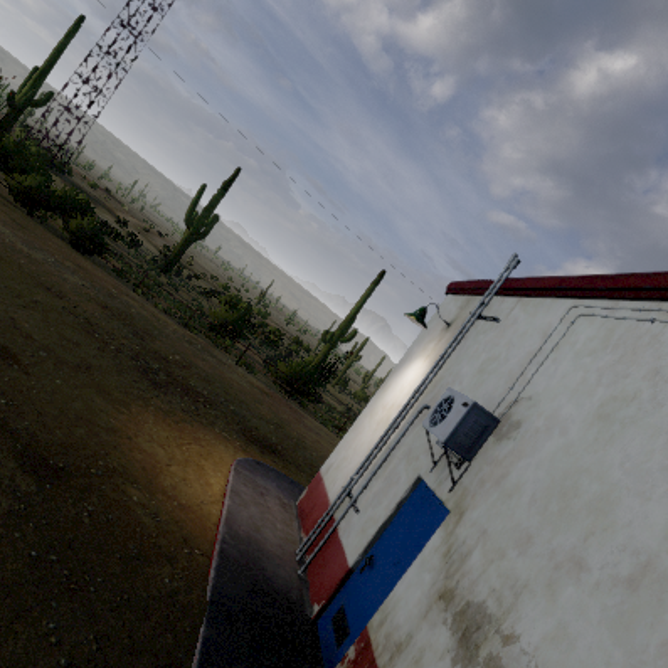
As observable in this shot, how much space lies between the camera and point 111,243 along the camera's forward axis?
35060mm

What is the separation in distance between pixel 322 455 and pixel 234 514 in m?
7.80

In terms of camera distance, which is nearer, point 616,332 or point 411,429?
point 616,332

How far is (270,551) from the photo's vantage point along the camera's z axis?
289 inches

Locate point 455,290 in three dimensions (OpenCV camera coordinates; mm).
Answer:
(2166, -745, 9559)

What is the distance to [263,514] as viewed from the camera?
8.43m

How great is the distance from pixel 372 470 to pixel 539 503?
146 inches

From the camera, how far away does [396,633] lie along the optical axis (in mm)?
4721

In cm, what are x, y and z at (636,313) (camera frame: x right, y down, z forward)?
(269, -16, 471)

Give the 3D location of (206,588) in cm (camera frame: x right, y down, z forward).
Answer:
(-135, 271, 561)

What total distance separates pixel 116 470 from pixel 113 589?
219 cm

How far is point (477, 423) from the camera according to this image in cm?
539

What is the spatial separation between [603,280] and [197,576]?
525 centimetres

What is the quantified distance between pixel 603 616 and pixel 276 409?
49.6 ft

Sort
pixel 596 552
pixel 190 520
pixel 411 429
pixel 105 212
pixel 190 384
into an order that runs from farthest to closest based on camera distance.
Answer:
pixel 105 212 > pixel 190 384 > pixel 411 429 > pixel 190 520 > pixel 596 552

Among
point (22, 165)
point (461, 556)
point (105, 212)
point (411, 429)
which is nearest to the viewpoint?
point (461, 556)

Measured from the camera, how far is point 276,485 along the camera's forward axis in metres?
10.2

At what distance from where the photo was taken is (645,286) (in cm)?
471

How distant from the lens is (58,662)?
143 inches

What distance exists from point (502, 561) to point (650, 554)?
1.29 metres

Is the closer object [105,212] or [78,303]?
[78,303]

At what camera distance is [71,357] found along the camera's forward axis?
928cm
